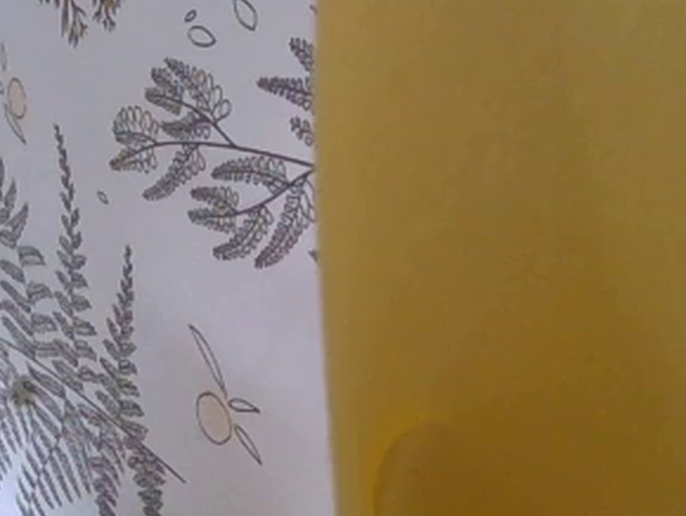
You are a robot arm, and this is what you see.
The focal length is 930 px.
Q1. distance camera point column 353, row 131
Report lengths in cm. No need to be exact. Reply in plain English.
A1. The z-distance from the camera to point column 353, row 131 is 9 centimetres.

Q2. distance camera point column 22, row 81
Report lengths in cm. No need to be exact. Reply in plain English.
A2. The z-distance from the camera to point column 22, row 81 is 16 centimetres.

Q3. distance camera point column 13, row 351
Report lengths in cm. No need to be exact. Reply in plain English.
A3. The z-distance from the camera to point column 13, row 351 is 19 centimetres.

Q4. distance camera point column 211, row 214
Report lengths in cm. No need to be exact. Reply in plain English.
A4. The z-distance from the camera to point column 211, row 214 is 13 centimetres.

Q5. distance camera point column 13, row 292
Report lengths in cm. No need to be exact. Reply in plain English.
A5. The z-distance from the camera to point column 13, row 292 is 19 centimetres.

